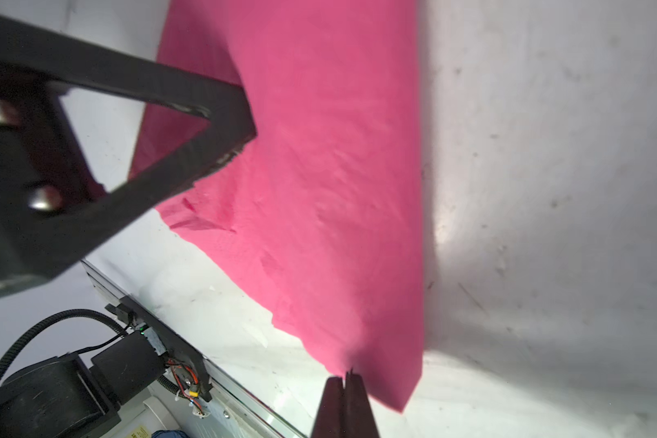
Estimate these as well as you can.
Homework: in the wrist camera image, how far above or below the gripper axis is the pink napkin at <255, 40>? In the end effector frame, the vertical misalignment between the approach axis and the pink napkin is 9.7 cm up.
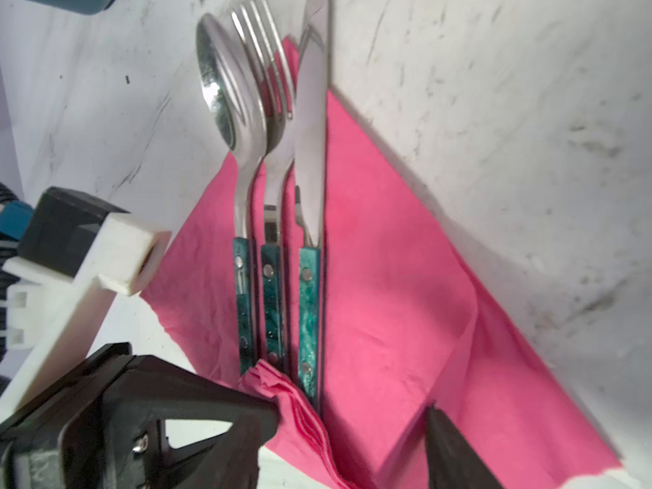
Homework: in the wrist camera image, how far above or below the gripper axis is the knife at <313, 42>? In the end effector frame, the vertical misalignment between the approach axis and the knife at <313, 42> is 10.0 cm up.
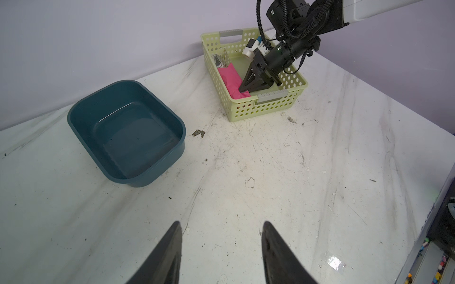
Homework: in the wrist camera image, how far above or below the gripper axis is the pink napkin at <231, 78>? In the end effector frame, the vertical misalignment between the approach axis and the pink napkin is 2.7 cm up.
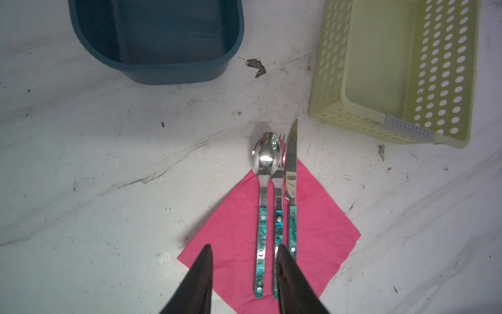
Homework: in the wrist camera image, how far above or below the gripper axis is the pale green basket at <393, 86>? In the end effector frame, the vertical misalignment between the approach axis and the pale green basket is 4.8 cm up.
